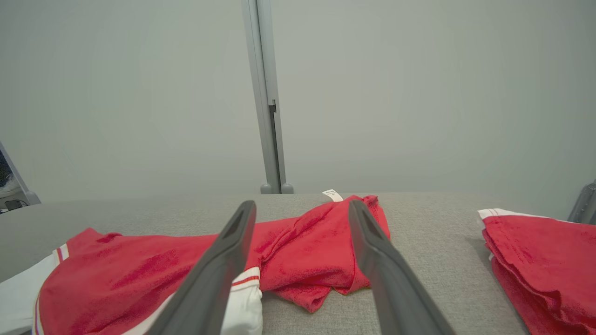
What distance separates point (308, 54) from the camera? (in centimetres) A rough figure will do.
58 cm

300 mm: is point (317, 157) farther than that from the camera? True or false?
true

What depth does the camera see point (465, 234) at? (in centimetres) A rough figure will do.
29 cm

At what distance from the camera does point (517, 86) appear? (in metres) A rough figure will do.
0.57 m

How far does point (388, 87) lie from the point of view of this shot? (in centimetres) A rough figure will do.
60 cm

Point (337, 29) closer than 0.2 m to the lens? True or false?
false

